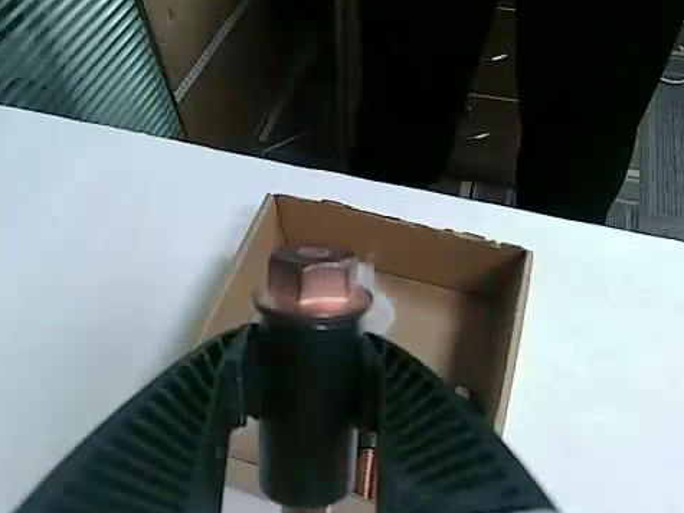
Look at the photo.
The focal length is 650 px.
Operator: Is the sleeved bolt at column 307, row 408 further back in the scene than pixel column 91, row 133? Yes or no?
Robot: No
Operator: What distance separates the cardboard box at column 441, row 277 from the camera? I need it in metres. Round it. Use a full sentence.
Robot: The cardboard box at column 441, row 277 sits 0.39 m from the camera.
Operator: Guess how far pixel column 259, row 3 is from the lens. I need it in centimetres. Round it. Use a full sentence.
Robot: The z-distance from the camera to pixel column 259, row 3 is 148 cm.
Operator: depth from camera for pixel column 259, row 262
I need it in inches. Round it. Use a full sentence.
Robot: Pixel column 259, row 262 has a depth from the camera of 15 in.
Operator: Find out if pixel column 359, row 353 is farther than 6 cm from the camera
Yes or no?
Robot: Yes
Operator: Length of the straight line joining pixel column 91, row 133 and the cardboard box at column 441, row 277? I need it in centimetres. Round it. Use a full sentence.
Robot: A string stretched from pixel column 91, row 133 to the cardboard box at column 441, row 277 would measure 30 cm.
